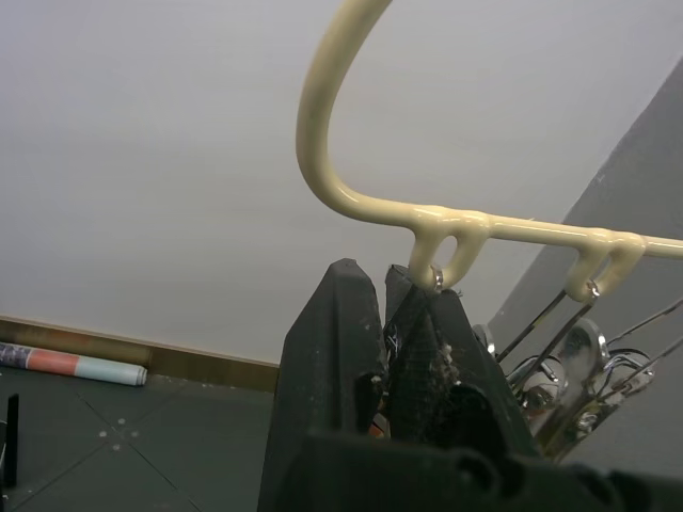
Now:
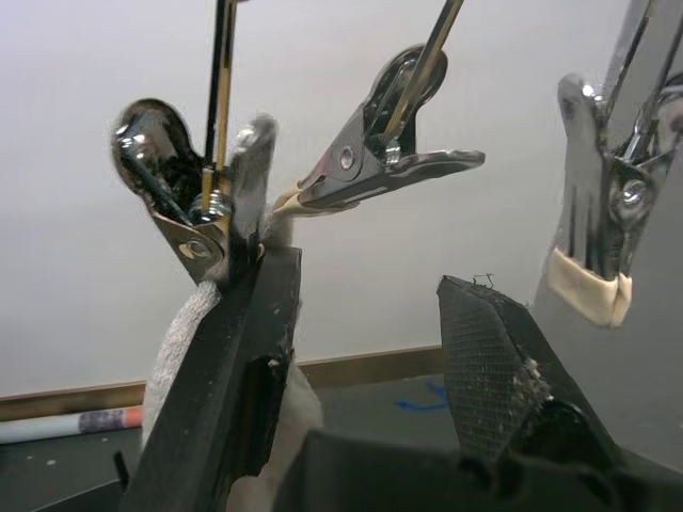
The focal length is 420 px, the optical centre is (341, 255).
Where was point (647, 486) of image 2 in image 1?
on the gripper
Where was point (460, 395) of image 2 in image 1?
on the gripper
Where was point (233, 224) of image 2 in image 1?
moved
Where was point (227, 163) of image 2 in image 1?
moved
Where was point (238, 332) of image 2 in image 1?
on the gripper
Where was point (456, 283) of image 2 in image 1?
on the gripper
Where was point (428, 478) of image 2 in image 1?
on the gripper
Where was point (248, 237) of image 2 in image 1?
moved
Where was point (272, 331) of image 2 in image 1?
on the gripper
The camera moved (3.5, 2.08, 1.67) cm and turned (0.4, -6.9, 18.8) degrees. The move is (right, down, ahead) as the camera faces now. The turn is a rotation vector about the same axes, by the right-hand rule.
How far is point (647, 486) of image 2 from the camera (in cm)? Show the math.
Same point in image 1: it moves with the camera, so can't triangulate
Depth ≈ 4.9 cm
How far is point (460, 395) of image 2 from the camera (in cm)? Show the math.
Same point in image 1: it moves with the camera, so can't triangulate
Depth ≈ 8.6 cm
